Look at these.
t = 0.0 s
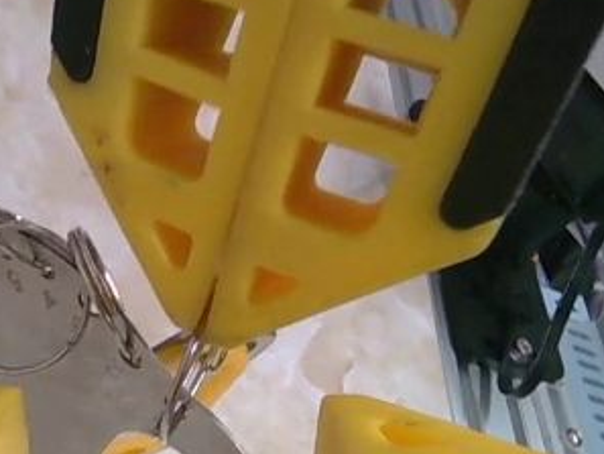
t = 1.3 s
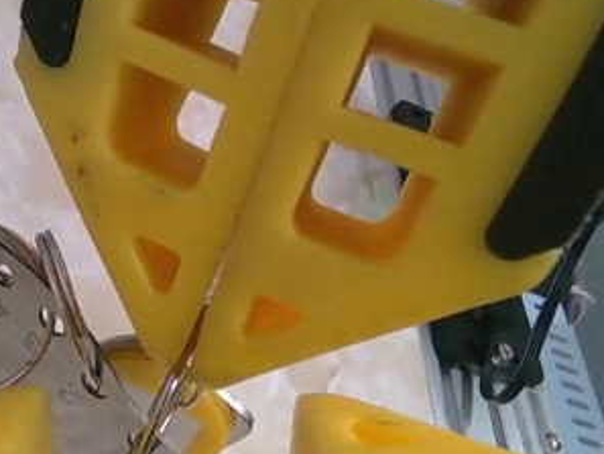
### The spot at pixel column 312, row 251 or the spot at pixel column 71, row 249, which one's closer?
The spot at pixel column 312, row 251

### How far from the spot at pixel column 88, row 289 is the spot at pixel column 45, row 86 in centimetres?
29.2 cm

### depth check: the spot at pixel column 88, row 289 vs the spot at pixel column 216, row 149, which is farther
The spot at pixel column 88, row 289

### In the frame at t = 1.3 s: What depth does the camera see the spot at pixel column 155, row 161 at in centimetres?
7.6 cm

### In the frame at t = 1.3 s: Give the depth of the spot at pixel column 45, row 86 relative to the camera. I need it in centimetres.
7.1 cm

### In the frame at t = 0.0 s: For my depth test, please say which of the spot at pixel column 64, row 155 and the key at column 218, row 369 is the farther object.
The spot at pixel column 64, row 155

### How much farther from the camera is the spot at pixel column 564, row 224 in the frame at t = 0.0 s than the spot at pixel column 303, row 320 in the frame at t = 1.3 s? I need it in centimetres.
40.5 cm

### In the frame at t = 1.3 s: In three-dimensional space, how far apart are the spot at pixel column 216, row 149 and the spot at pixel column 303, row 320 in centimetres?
1.9 cm

